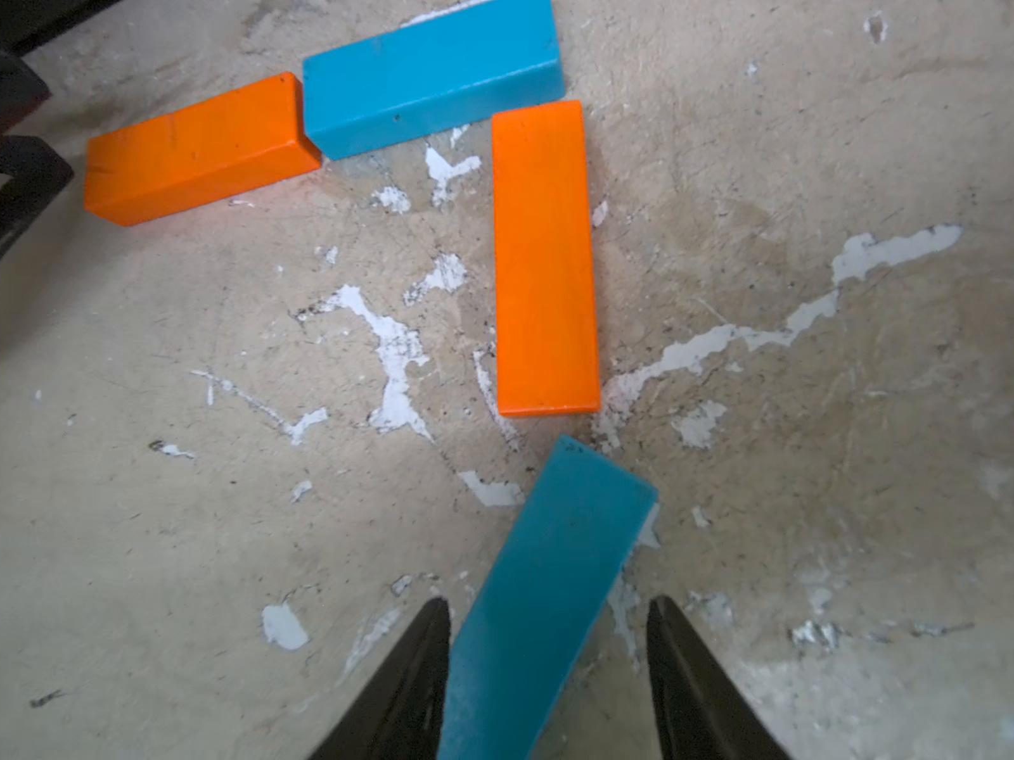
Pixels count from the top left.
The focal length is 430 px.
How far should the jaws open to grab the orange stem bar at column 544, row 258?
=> My estimate is 2.9 centimetres.
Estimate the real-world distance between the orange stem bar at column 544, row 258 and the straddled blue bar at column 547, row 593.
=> Just about 8.6 centimetres.
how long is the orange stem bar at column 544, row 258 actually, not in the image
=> It's 9.0 centimetres long.
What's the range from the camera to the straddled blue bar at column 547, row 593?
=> Approximately 11.0 centimetres.
